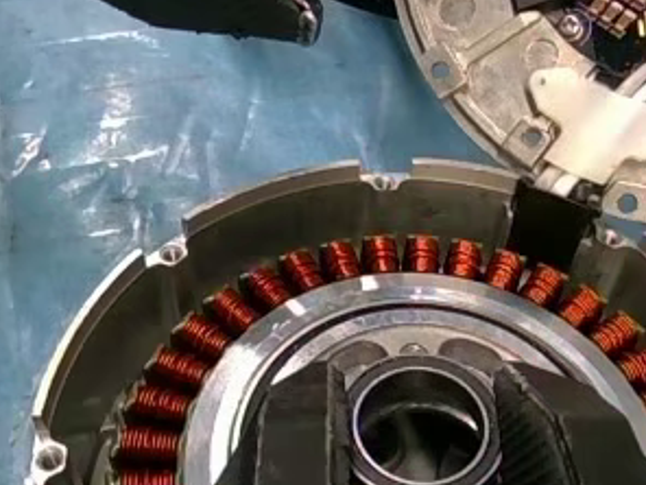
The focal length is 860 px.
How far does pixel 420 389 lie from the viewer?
0.339 feet

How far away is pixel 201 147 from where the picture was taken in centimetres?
18.1

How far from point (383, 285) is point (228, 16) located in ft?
0.14

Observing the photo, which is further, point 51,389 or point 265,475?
point 51,389

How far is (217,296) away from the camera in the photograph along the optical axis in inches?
4.73

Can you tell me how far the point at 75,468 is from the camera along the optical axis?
0.10 m

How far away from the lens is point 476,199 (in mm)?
130

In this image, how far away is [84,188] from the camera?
173 mm

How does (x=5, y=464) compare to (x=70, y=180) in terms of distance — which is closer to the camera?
(x=5, y=464)

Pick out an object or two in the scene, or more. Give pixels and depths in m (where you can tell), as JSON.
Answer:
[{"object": "small central ring", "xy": [420, 429]}, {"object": "white connector", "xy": [590, 125], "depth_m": 0.125}]

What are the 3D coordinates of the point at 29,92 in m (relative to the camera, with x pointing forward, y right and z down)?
(0.189, -0.064, -0.032)

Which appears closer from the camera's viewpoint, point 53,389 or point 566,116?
point 53,389

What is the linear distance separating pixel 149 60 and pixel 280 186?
0.289 feet

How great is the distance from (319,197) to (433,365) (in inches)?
1.38

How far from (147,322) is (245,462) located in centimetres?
4.5

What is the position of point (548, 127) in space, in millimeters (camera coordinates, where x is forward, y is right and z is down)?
(128, 33, -17)

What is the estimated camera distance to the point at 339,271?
12.4 centimetres

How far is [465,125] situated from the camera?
5.17 inches
